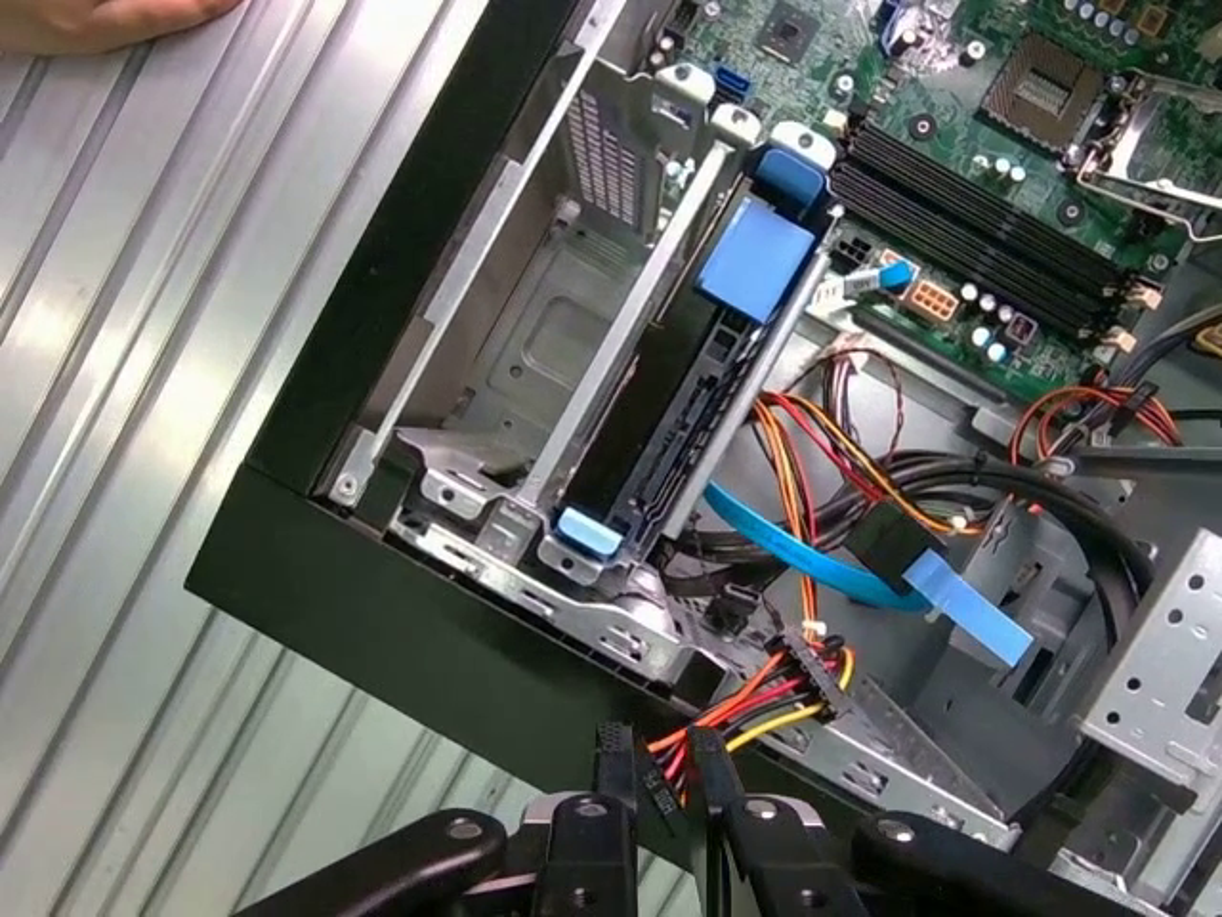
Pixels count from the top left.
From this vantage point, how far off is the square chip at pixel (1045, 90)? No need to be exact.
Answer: It's 32cm away.
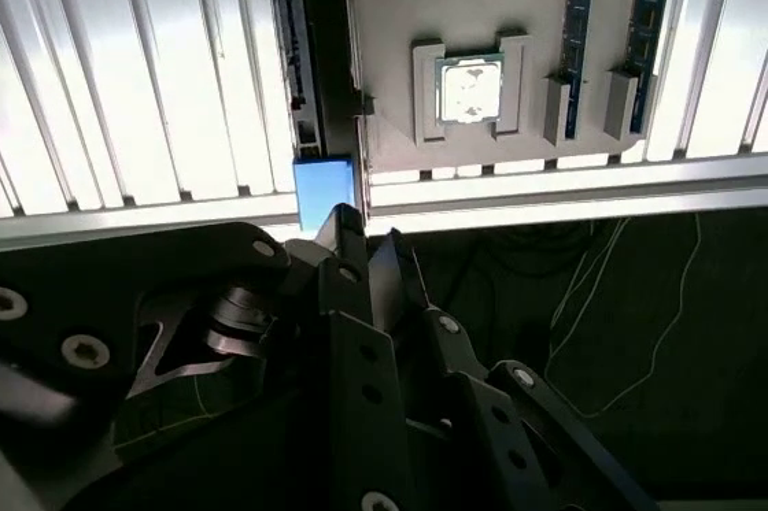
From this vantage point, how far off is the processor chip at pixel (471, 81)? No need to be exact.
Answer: It's 30cm away.
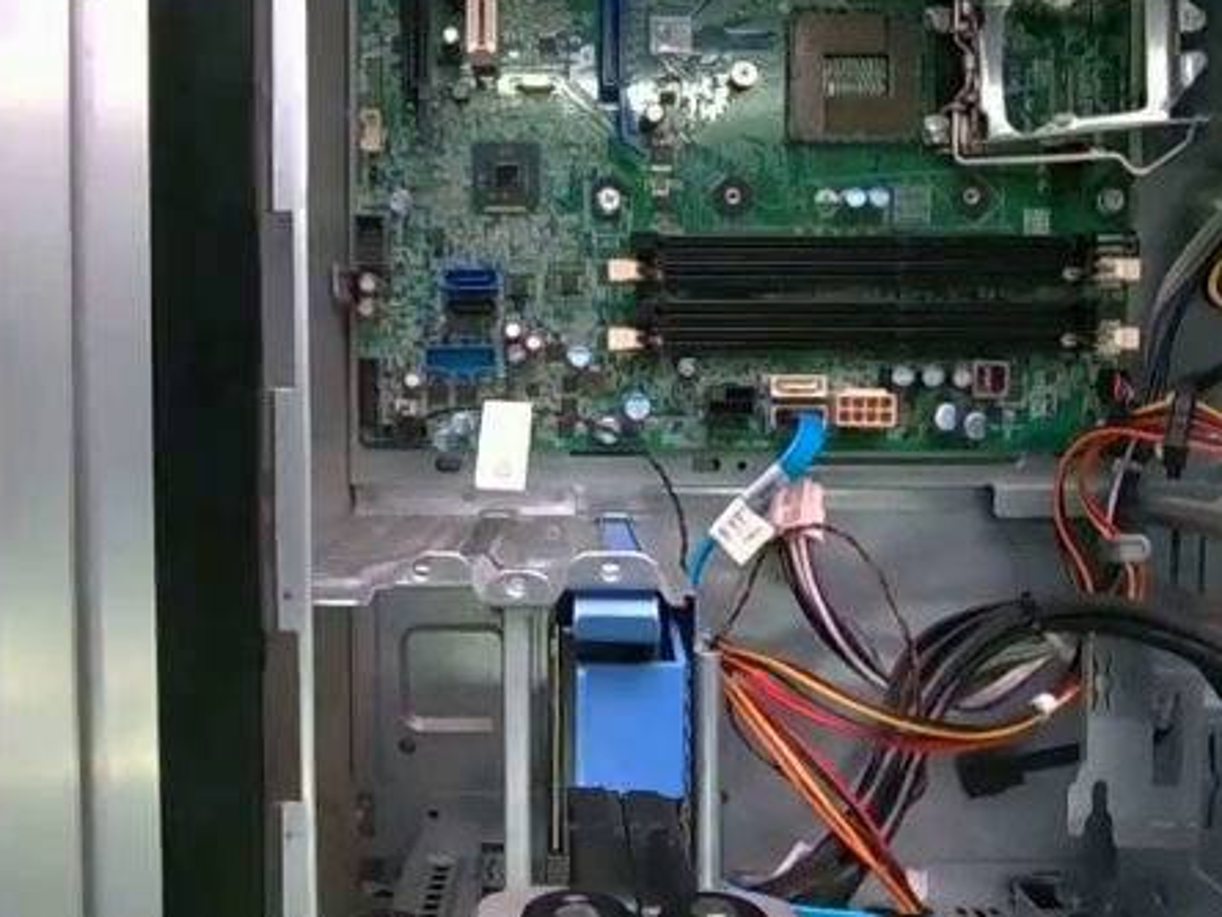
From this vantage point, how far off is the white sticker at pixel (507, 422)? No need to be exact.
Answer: It's 29cm away.
